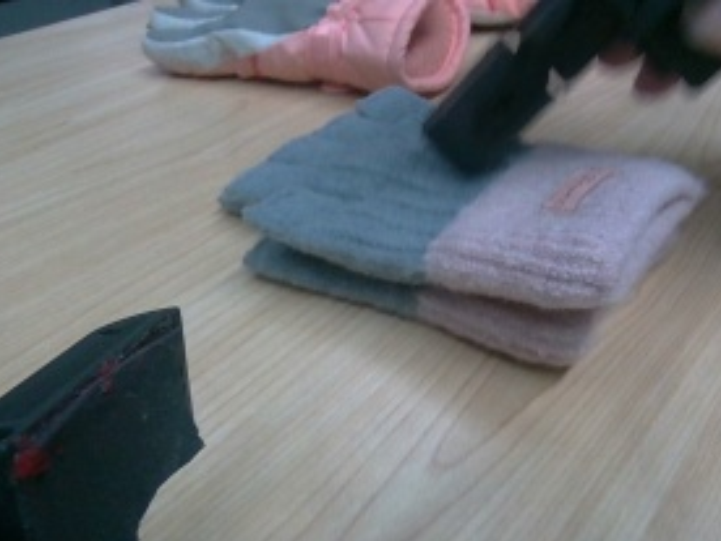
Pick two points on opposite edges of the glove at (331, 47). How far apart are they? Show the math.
Physical size ≈ 18.8 cm
Edge pixels: (144, 47), (463, 47)
Size in pixels = 463 − 144 = 319 px
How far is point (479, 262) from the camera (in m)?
0.153
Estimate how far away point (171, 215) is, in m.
0.229
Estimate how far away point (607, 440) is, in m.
0.144
